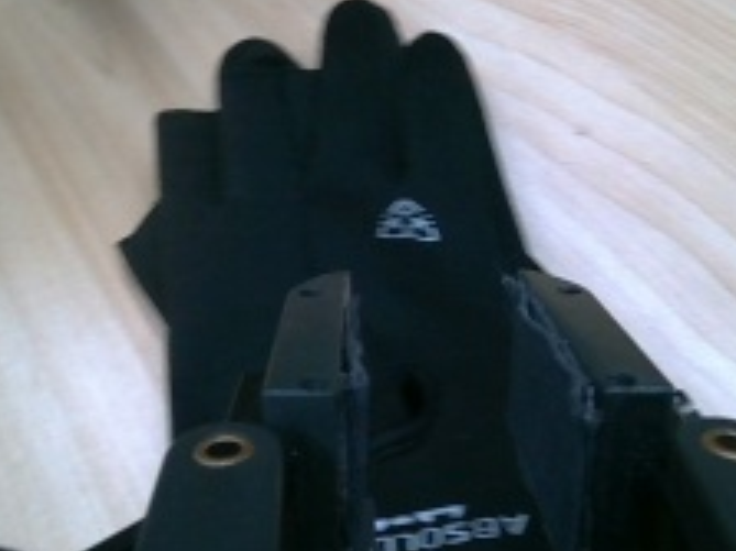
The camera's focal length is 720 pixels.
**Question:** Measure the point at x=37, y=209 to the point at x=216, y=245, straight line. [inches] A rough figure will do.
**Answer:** 3

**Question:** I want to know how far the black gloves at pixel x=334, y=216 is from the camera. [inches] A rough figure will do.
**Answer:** 8

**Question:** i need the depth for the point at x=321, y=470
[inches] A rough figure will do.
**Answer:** 3

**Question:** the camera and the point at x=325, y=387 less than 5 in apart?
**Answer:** yes

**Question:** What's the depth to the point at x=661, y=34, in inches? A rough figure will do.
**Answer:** 9

